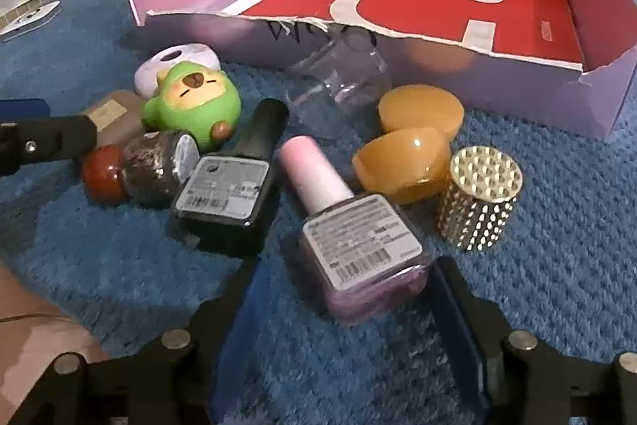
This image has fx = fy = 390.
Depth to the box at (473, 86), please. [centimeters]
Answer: 17.8 centimeters from the camera.
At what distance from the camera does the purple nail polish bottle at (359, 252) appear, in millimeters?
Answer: 114 millimeters.
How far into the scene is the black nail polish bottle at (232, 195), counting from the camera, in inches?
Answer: The black nail polish bottle at (232, 195) sits about 5.2 inches away.
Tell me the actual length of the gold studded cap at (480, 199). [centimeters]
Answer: I'd put the gold studded cap at (480, 199) at 3.7 centimeters.
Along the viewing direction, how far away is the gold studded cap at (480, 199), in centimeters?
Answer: It's about 11.5 centimeters away.
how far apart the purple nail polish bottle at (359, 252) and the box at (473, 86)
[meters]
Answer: Estimated: 0.107 meters.
